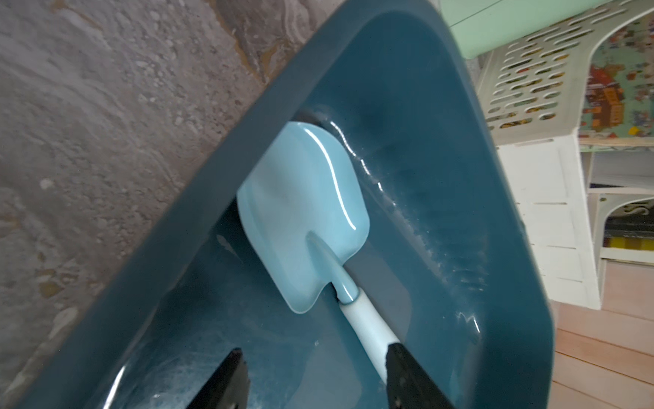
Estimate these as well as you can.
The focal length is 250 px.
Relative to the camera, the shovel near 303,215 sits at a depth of 14.0 cm.
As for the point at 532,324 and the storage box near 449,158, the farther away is the point at 532,324.
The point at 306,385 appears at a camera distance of 14.5 cm.
